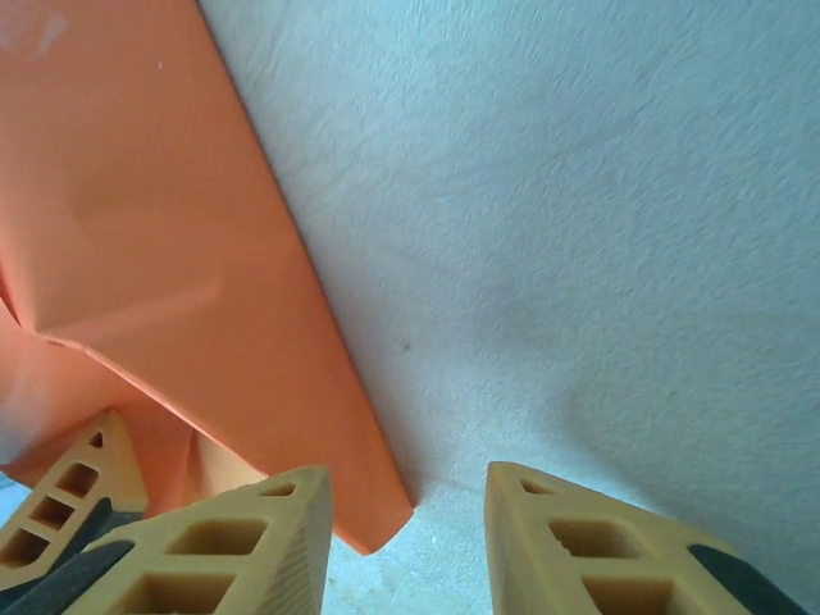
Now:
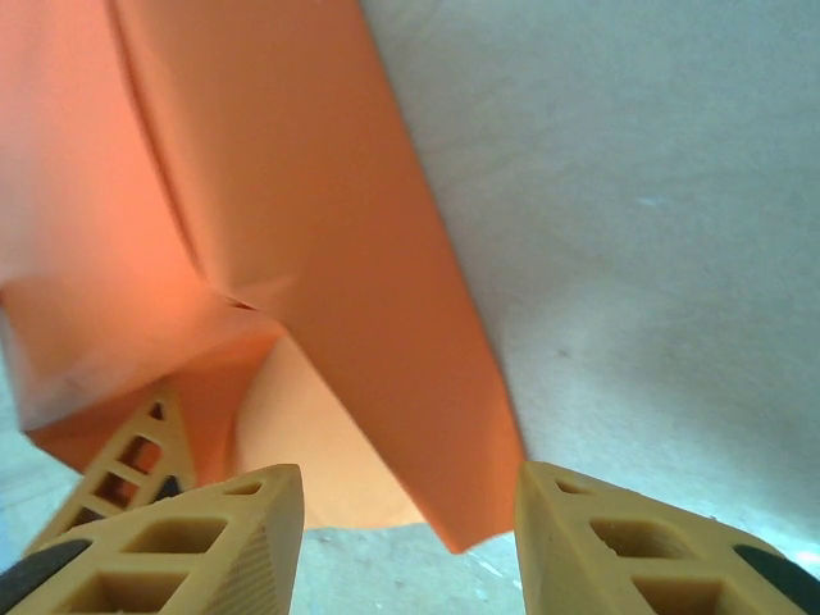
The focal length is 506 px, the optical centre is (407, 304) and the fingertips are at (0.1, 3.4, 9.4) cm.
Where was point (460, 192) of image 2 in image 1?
[312, 210]
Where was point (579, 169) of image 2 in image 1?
[390, 175]
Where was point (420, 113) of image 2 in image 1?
[276, 142]
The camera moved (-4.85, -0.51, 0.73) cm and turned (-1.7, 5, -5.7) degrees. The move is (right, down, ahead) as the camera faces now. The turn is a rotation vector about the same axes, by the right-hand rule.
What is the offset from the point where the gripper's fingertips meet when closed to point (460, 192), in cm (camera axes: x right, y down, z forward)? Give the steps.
In image 1: (312, 210)
Lens distortion: small
Without the rotation = (312, 210) rotated by (1.7, -5, 5.7) degrees = (276, 181)
Parallax in x = 276 − 460 = -184 px
Pixels from centre = 276 − 407 = -131 px
Depth = (focal length × move right − pixels from centre × move ahead) / parallax = (506 × (-4.85) − (-131) × 0.73) / (-184) = (-2454.1 − (-95.63)) / (-184) = -2358.47 / (-184) = 12.8 cm
Right of the camera = (x − centre x) × depth / focal length = (460 − 407) × 12.8 / 506 = 1.3 cm
Down from the camera = (y − centre y) × depth / focal length = (192 − 304) × 12.8 / 506 = -2.8 cm
From the fingertips = (right, down, depth) − fingertips = (1.3, -2.8, 12.8) − (0.1, 3.4, 9.4) = (1.2, -6.2, 3.4) cm
If I closed now, would that point be between the fingertips? no
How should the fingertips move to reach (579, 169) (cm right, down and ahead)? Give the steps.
In image 1: (390, 175)
Lens distortion: small
Without the rotation = (390, 175) rotated by (1.7, -5, 5.7) degrees = (359, 155)
Parallax in x = 359 − 579 = -220 px
Pixels from centre = 359 − 407 = -48 px
Depth = (focal length × move right − pixels from centre × move ahead) / parallax = (506 × (-4.85) − (-48) × 0.73) / (-220) = (-2454.1 − (-35.04)) / (-220) = -2419.06 / (-220) = 11.0 cm
Right of the camera = (x − centre x) × depth / focal length = (579 − 407) × 11.0 / 506 = 3.7 cm
Down from the camera = (y − centre y) × depth / focal length = (169 − 304) × 11.0 / 506 = -2.9 cm
From the fingertips = (right, down, depth) − fingertips = (3.7, -2.9, 11.0) − (0.1, 3.4, 9.4) = (3.6, -6.3, 1.6) cm
If I closed now, would that point be between the fingertips? no
